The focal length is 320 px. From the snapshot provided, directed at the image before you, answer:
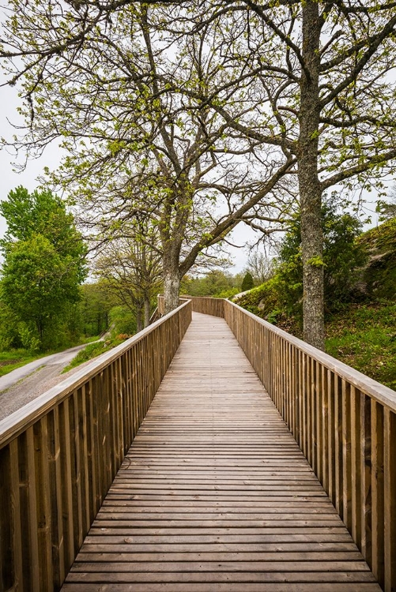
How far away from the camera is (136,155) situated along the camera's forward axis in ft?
32.3

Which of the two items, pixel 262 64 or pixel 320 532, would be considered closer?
pixel 320 532

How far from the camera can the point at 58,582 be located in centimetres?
170

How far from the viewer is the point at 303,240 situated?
20.3 ft

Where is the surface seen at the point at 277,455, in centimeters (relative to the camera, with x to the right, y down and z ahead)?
(79, 157, 312)

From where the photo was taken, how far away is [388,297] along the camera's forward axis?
8797 mm

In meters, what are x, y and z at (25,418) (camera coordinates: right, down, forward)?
(-0.78, 0.56, 1.43)

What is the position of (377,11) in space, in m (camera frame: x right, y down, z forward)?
(2.99, -4.75, 5.27)

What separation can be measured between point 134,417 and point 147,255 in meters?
20.7

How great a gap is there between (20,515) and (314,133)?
619cm

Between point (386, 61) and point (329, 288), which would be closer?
point (386, 61)

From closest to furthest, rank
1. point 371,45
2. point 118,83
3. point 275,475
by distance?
1. point 275,475
2. point 371,45
3. point 118,83

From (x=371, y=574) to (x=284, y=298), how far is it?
8.23 metres

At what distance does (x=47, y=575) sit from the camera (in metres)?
1.60

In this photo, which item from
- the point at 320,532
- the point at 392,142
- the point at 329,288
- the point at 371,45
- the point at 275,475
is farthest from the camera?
the point at 329,288

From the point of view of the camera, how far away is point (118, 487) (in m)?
2.61

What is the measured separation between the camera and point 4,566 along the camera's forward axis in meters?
1.30

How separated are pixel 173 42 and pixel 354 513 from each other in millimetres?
7554

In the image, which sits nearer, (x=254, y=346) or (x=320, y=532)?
(x=320, y=532)

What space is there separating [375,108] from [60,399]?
33.3 feet

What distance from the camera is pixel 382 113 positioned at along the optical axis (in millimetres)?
7129

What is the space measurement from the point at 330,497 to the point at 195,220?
9.76 meters

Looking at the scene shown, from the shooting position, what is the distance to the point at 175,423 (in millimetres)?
3922
